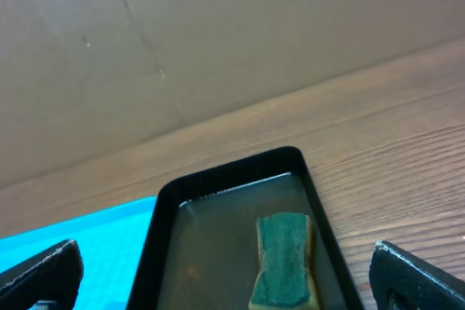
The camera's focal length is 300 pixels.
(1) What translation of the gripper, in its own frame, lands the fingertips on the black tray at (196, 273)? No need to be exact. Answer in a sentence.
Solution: You'd move 1in to the left, 7in down and 6in forward.
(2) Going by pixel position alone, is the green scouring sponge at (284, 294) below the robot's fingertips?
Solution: Yes.
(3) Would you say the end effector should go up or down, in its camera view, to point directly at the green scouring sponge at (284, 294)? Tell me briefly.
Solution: Looks like down.
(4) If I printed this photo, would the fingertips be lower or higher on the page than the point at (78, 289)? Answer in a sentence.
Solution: In the photo, the fingertips appear higher than the point at (78, 289).
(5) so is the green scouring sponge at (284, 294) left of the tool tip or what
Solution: no
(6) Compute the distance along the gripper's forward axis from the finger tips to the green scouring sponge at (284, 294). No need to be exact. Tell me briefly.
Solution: Roughly 3in ahead of the tips.
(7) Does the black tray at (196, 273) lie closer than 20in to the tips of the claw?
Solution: yes
